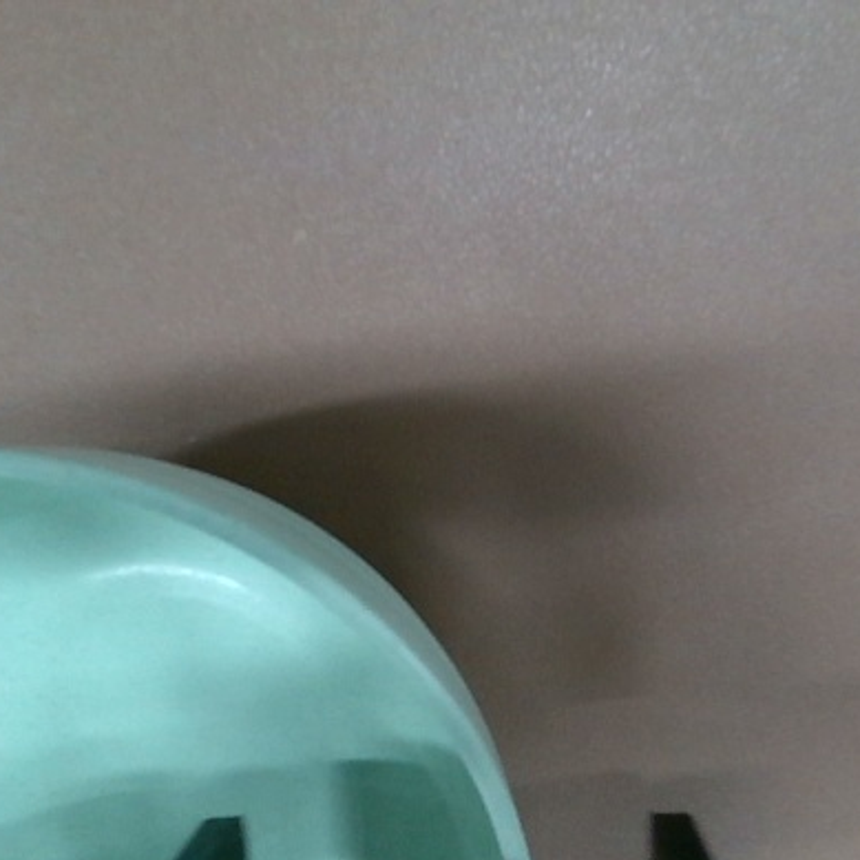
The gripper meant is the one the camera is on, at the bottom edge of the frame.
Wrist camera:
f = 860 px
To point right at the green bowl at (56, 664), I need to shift 7.2 cm to the left and 3.6 cm up.
